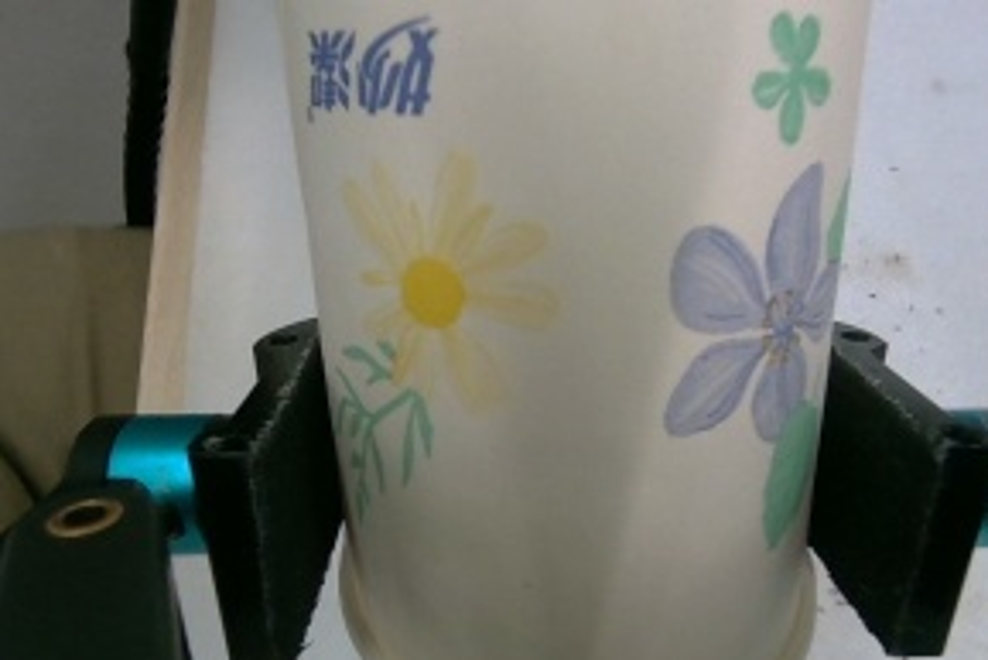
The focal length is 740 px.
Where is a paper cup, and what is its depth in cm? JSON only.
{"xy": [572, 343], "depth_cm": 7.1}
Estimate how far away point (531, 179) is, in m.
0.07
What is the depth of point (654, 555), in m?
0.08
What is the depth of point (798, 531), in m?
0.09
